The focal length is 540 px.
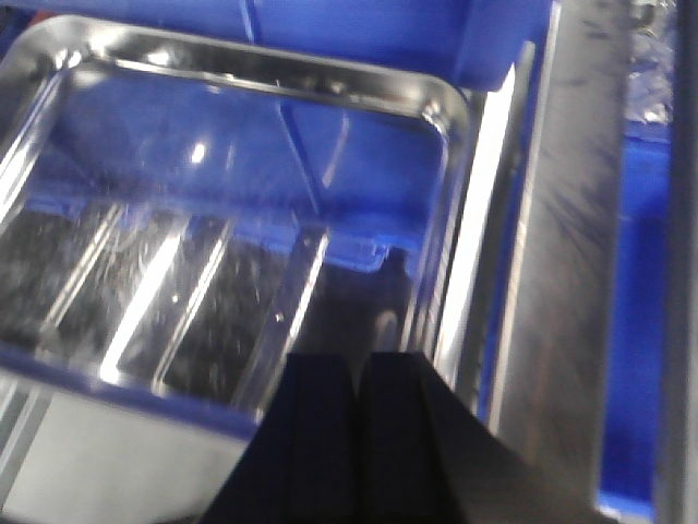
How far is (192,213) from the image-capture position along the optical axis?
0.307 m

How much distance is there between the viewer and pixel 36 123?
12.21 inches

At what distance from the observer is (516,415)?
0.647 feet

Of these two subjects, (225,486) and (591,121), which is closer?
(225,486)

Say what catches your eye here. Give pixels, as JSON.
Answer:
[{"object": "tray", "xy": [164, 251]}]

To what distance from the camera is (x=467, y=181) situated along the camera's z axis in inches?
10.65

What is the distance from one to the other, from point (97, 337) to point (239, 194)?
0.110 metres

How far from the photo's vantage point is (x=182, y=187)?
32.1cm

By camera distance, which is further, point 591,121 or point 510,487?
point 591,121

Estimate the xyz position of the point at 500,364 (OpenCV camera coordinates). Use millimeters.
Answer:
(60, 47, 211)

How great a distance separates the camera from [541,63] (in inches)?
10.29

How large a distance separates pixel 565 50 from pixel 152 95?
0.223m

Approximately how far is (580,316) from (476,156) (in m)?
0.101

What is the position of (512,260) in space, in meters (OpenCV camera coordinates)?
(0.068, 0.007, 0.224)

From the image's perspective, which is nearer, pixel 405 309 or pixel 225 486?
pixel 225 486

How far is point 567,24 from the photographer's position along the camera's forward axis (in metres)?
0.262

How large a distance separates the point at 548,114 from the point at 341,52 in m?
0.115

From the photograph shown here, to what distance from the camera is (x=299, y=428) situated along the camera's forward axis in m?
0.090
